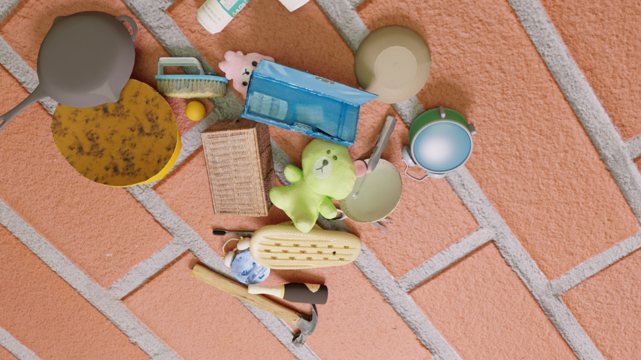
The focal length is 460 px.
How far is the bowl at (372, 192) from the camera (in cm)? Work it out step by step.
Edge pixels: (348, 217), (397, 169)
Physical size across the line of sight ≈ 14.5 cm
Size in pixels = √((397 − 348)² + (217 − 169)²) = 69 px
Distance = focal length × physical size / size in pixels = 460 × 14.5 / 69 = 96.7 cm
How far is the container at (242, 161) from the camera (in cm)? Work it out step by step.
Edge pixels: (237, 118), (238, 215)
Physical size across the line of sight ≈ 19.9 cm
Size in pixels = √((238 − 237)² + (215 − 118)²) = 97 px
Distance = focal length × physical size / size in pixels = 460 × 19.9 / 97 = 94.4 cm
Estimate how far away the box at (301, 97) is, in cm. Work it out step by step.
Edge pixels: (248, 87), (358, 118)
Physical size across the line of sight ≈ 21.4 cm
Size in pixels = √((358 − 248)² + (118 − 87)²) = 114 px
Distance = focal length × physical size / size in pixels = 460 × 21.4 / 114 = 86.4 cm
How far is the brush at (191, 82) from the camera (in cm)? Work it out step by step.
Edge pixels: (155, 79), (227, 79)
Physical size across the line of sight ≈ 14.2 cm
Size in pixels = 227 − 155 = 72 px
Distance = focal length × physical size / size in pixels = 460 × 14.2 / 72 = 90.7 cm
